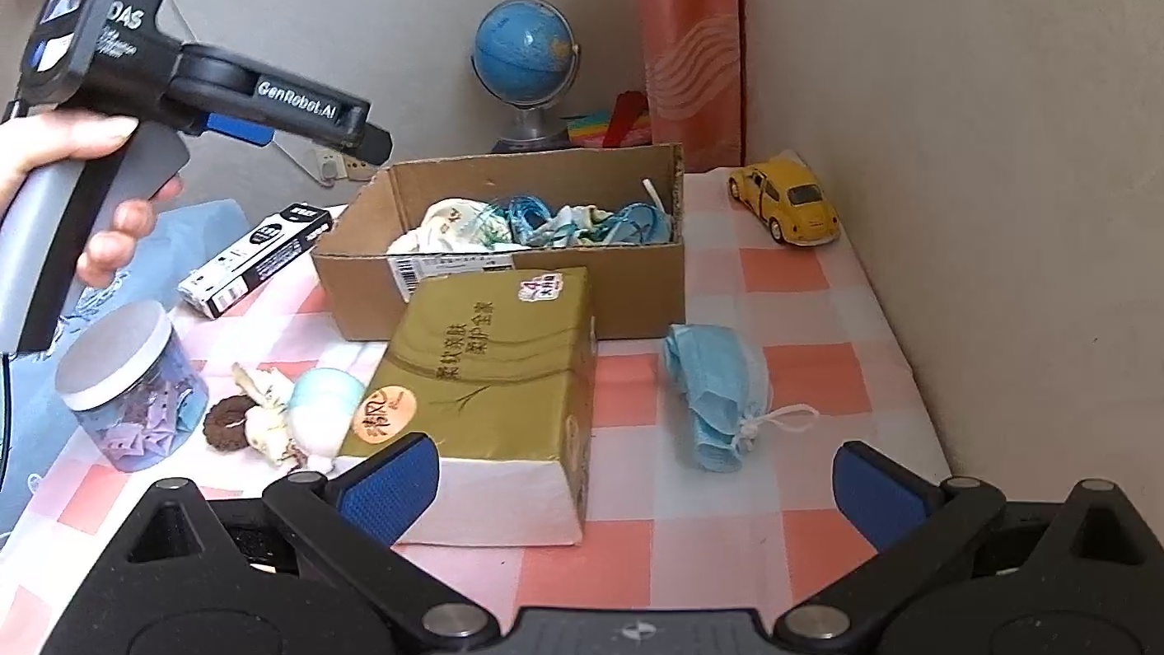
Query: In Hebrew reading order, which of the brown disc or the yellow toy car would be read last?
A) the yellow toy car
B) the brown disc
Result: B) the brown disc
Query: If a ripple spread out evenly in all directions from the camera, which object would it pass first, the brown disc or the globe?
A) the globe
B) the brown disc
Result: B) the brown disc
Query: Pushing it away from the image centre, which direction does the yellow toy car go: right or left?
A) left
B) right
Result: B) right
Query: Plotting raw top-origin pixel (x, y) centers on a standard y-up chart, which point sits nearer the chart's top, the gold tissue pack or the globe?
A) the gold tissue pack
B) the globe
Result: A) the gold tissue pack
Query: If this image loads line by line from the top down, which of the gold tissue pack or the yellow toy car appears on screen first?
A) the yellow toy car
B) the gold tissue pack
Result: A) the yellow toy car
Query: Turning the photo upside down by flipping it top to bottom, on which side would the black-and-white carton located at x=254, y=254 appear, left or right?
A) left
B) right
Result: A) left
